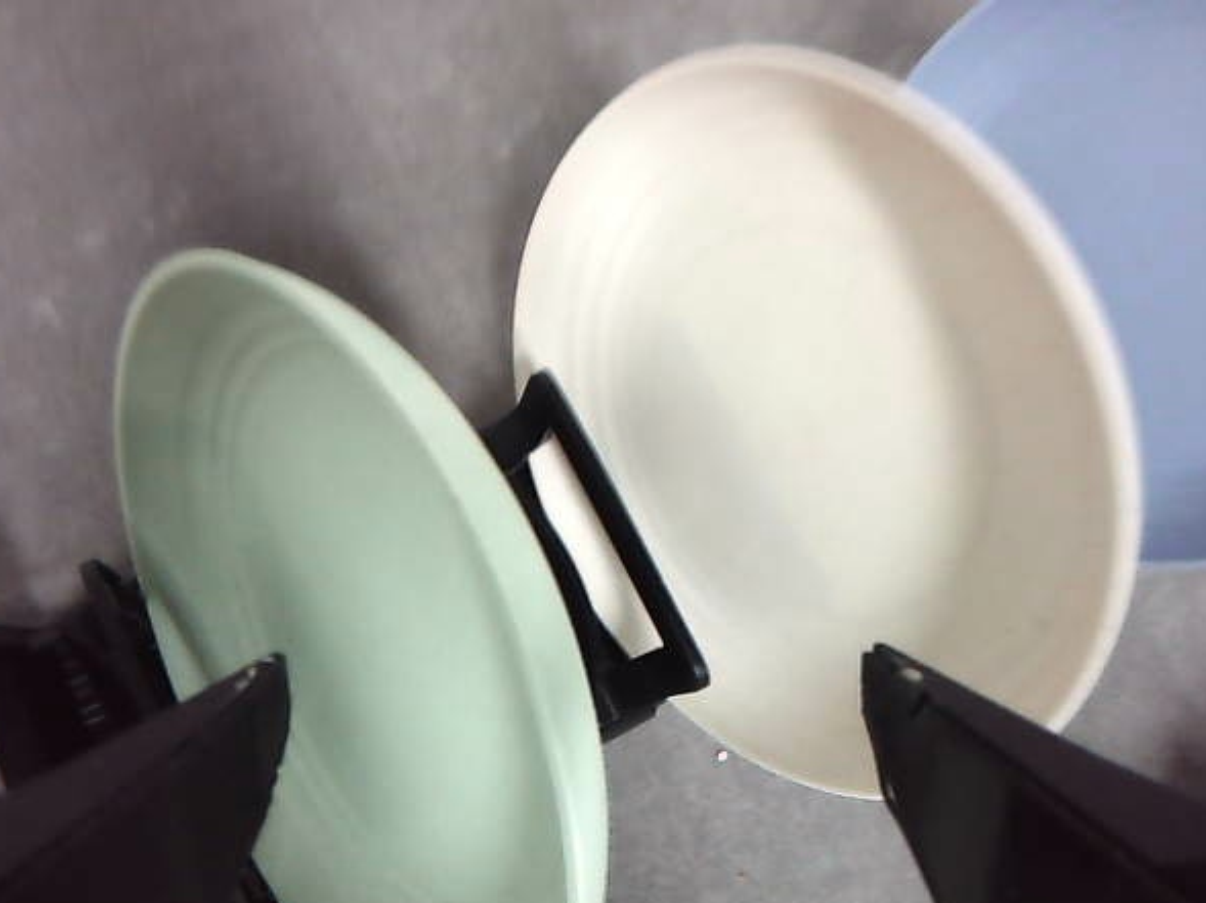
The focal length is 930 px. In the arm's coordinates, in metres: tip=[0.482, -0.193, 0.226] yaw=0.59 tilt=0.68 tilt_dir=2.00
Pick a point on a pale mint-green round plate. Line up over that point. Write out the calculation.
Pale mint-green round plate: at (324, 517)
Going straight down, the gripper lands at: (557, 699)
Offset right in the image ≈ -0.053 m
Offset up in the image ≈ 0.054 m
Image right, in the arm's axes = (cos(yaw), sin(yaw)) = (cos(0.59), sin(0.59)) = (0.831, 0.556)
Image up, in the arm's axes = (-sin(yaw), cos(yaw)) = (-0.556, 0.831)
Move = offset right × image right + offset up × image up = -0.053 × (0.831, 0.556) + 0.054 × (-0.556, 0.831) = (-0.074, 0.015) m
Goal = tip + move = (0.482, -0.193) + (-0.074, 0.015) = (0.408, -0.178) m
Length of the move = √((-0.074)² + 0.015²) = 0.076 m
Lined up already (within 0.02 m)? 0.076 ≥ 0.02, so no
